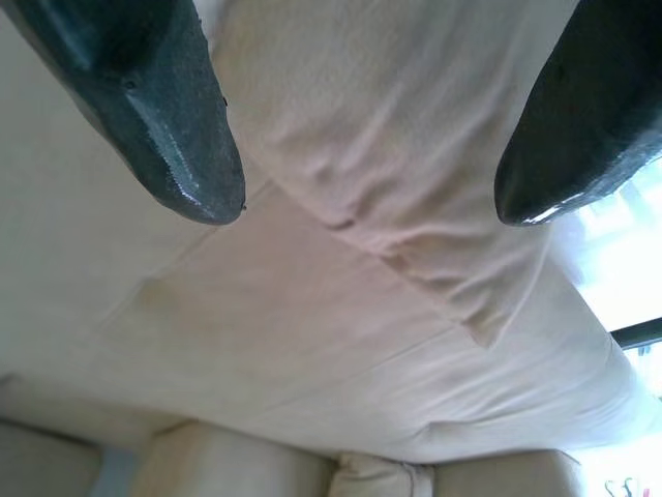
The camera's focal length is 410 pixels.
**Question:** What's the distance to pixel (113, 439) from the camera position? Reply in plain English.
**Answer:** Relative to the camera, pixel (113, 439) sits at a depth of 90.6 cm.

**Question:** Given 34 cm, is pixel (388, 478) nearer the camera than that?
**Answer:** no

**Question:** farther from camera: pixel (249, 293) than pixel (99, 432)?
**Answer:** no

**Question:** Report the point-to-point distance between pixel (145, 302) and pixel (99, 432). Reply in plain English.
**Answer:** Measured in 3D, the distance from pixel (145, 302) to pixel (99, 432) is 60.1 cm.

**Question:** Find the depth of pixel (546, 176). Reply in plain English.
**Answer:** The distance from the camera to pixel (546, 176) comes out to 8.5 cm.

**Question:** Quick sanity check: pixel (145, 302) more than 30 cm out from the camera?
**Answer:** yes

**Question:** What distance is pixel (212, 233) from the camera at? Reply in plain English.
**Answer:** The distance between the lens and pixel (212, 233) is 36.8 cm.

